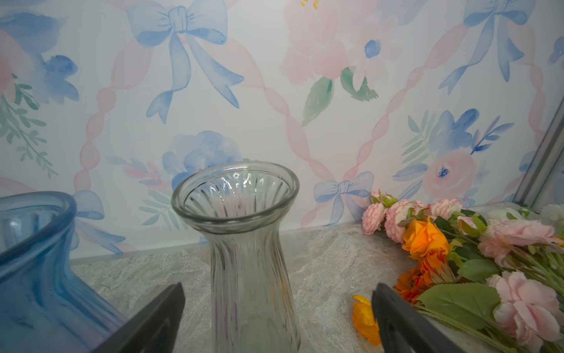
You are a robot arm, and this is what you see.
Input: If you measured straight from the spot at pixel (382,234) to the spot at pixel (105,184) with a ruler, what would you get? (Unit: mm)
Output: 558
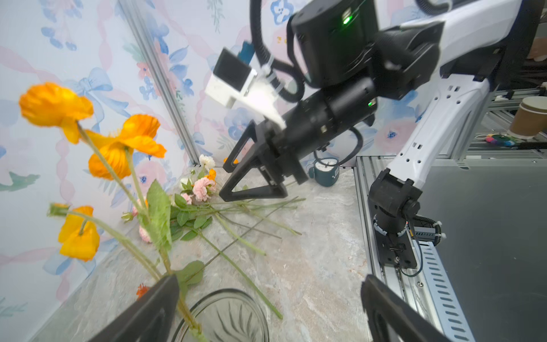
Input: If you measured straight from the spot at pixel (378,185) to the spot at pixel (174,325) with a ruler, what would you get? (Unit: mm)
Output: 418
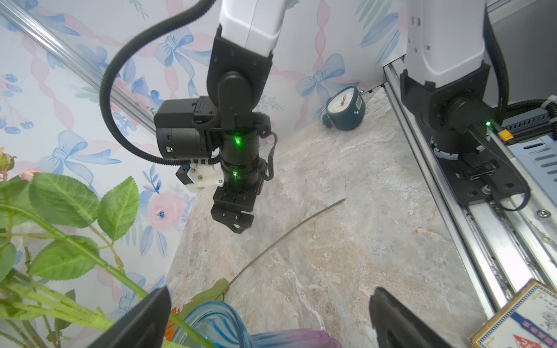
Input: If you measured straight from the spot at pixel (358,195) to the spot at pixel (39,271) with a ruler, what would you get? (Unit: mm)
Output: 424
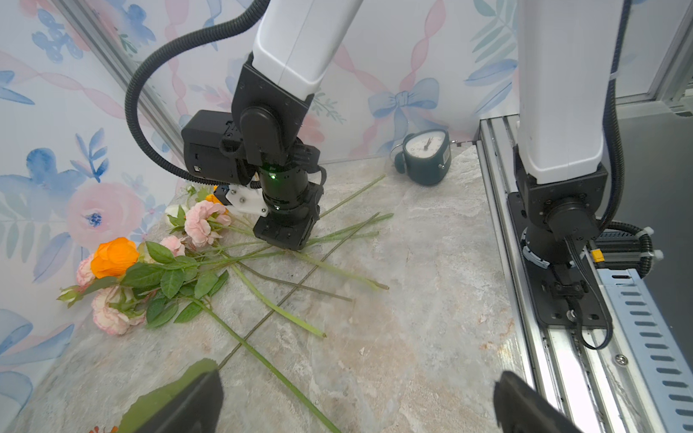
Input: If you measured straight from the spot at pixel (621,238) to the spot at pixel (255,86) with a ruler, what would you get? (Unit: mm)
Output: 456
